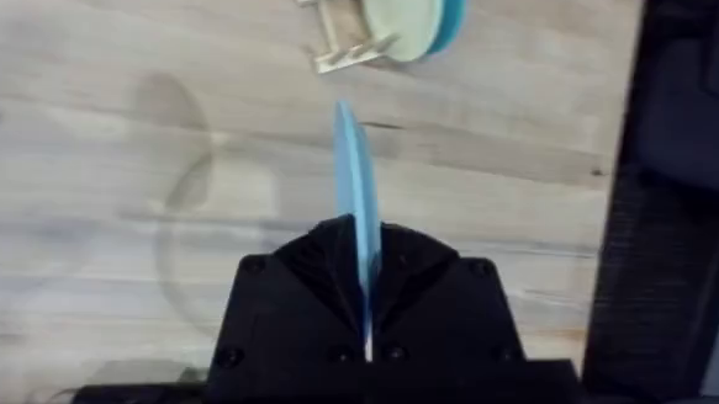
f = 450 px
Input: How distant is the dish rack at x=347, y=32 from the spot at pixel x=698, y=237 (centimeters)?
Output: About 222.6 cm.
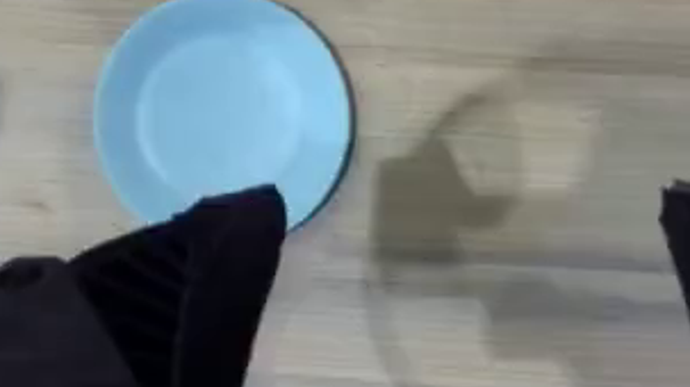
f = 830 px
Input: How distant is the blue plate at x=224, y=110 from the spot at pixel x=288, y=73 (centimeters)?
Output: About 3.3 cm.
